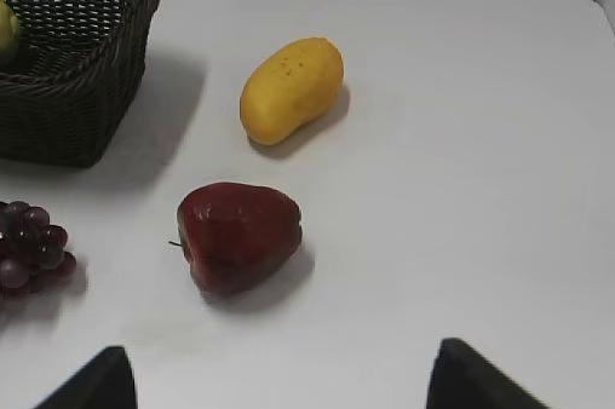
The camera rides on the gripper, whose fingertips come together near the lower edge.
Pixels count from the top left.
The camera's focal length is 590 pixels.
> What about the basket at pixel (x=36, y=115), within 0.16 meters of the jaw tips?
no
